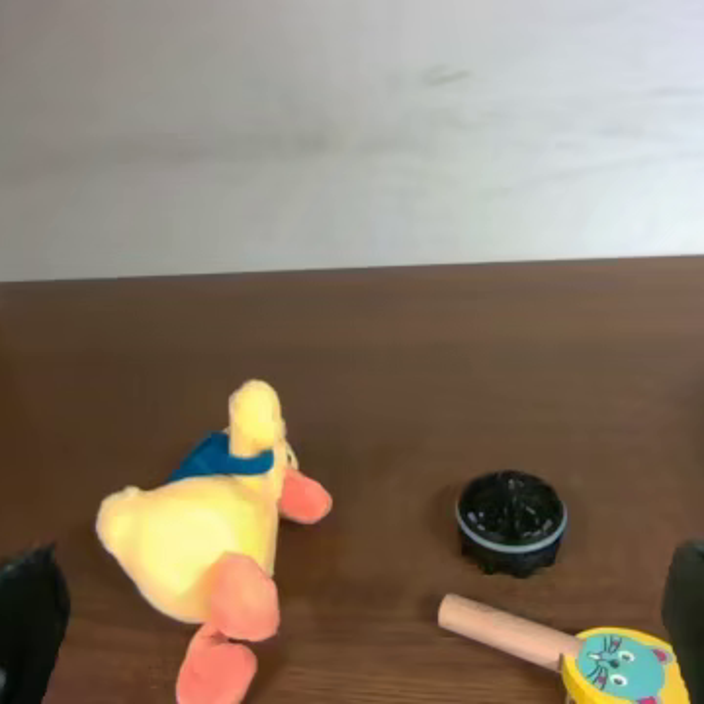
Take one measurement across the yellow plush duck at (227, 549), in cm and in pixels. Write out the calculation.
Physical size ≈ 10.3 cm
Edges: (144, 593), (329, 496)
Apparent size = √((329 − 144)² + (593 − 496)²) = 209 px
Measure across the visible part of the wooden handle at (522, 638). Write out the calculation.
Physical size ≈ 5.6 cm
Edges: (441, 610), (572, 656)
Apparent size = √((572 − 441)² + (656 − 610)²) = 139 px
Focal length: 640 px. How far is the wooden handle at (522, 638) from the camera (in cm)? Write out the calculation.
Distance from the camera = focal length × physical size / apparent size = 640 × 5.6 / 139 = 25.8 cm
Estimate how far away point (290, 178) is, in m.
0.603
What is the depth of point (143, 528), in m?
0.268
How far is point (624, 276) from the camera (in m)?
0.562
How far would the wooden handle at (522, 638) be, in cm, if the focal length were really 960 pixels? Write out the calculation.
Distance from the camera = focal length × physical size / apparent size = 960 × 5.6 / 139 = 38.7 cm
